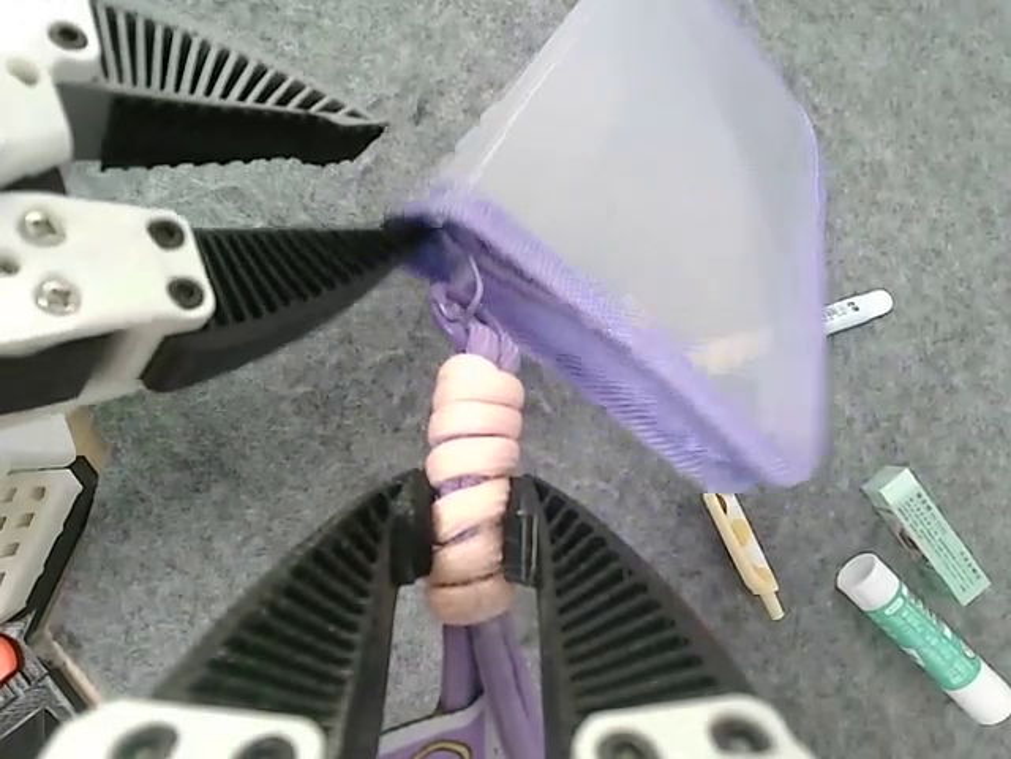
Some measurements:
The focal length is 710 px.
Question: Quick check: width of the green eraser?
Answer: Roughly 18mm

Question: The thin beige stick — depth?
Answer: Roughly 286mm

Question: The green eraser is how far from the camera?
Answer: Roughly 292mm

